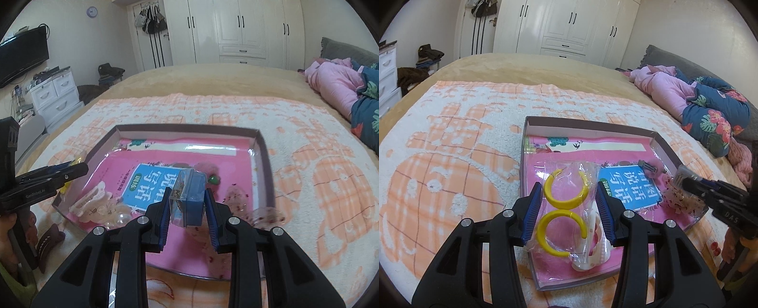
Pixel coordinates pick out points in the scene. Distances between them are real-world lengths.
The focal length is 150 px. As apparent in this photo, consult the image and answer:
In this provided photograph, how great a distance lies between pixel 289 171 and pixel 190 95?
0.42m

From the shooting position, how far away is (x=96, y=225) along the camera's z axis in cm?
16.1

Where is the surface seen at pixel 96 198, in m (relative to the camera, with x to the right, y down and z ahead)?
(-0.129, 0.062, 0.169)

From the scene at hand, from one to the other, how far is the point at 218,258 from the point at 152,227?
0.08m

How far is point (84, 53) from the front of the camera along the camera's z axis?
132.8 cm

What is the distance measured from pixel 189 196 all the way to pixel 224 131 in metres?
0.18

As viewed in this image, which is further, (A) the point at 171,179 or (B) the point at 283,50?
(B) the point at 283,50

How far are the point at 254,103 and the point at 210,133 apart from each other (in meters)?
0.24

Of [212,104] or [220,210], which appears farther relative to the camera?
[212,104]

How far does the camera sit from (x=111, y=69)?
5.793 ft

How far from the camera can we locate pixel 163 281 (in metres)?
0.11

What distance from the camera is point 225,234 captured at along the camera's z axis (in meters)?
0.07

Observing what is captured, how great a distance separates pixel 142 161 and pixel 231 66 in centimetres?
125.5

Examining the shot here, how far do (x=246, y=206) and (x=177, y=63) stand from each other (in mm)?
2633

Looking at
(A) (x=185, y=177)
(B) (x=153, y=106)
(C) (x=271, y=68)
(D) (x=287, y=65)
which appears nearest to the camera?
(A) (x=185, y=177)

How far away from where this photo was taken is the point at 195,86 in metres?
0.59

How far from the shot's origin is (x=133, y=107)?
46.8cm

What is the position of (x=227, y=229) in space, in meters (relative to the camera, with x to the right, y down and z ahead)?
(0.021, 0.040, 0.070)

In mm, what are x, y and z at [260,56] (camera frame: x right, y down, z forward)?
(1168, -1604, 1842)

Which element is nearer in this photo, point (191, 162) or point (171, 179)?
point (171, 179)

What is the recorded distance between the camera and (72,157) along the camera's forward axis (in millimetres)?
290

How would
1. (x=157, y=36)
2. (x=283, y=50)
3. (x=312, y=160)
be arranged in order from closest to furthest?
(x=312, y=160) < (x=283, y=50) < (x=157, y=36)

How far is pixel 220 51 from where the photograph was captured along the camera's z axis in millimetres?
1952
